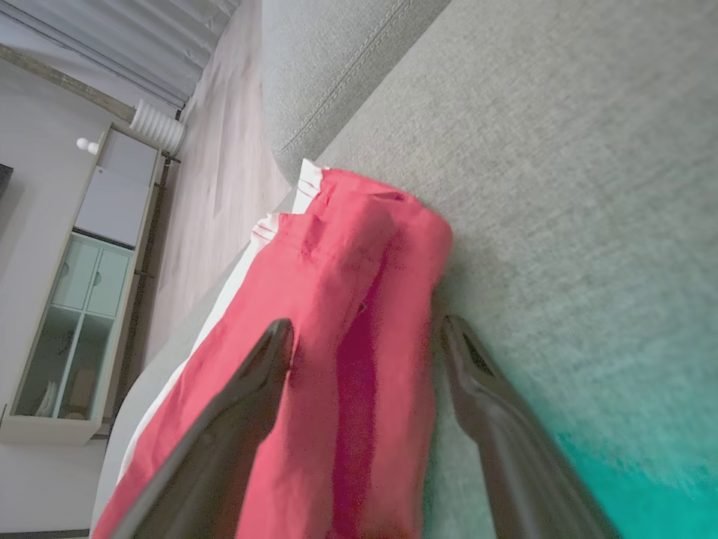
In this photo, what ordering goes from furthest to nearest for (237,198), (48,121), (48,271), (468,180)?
(48,121) → (48,271) → (237,198) → (468,180)

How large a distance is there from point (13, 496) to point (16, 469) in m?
0.119

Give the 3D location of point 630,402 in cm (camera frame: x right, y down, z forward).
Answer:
(5.3, 2.6, 6.8)

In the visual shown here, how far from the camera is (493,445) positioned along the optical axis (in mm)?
70

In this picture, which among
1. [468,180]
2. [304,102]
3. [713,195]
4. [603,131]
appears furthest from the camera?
[304,102]

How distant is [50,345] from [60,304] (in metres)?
0.203

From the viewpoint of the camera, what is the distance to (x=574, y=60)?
10.9 centimetres

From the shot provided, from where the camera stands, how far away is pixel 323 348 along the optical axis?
10.1cm

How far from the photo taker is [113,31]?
2.985 meters

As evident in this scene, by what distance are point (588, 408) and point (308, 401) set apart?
0.066 meters

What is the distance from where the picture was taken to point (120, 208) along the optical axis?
87.37 inches

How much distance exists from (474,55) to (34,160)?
3138 mm

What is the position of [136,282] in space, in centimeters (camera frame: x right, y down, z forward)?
(-129.2, 7.7, 213.4)

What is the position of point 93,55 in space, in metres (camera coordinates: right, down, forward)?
(-2.171, -1.752, 3.071)

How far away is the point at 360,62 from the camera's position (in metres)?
0.337

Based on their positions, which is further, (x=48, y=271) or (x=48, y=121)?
(x=48, y=121)

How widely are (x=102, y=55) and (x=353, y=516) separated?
408.8 centimetres

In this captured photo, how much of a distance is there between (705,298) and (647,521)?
0.042m

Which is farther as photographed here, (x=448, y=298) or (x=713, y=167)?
(x=448, y=298)

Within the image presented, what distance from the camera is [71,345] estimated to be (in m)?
1.763

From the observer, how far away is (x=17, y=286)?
1.956 meters

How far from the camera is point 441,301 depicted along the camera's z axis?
11.1 centimetres

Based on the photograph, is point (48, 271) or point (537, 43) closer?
point (537, 43)
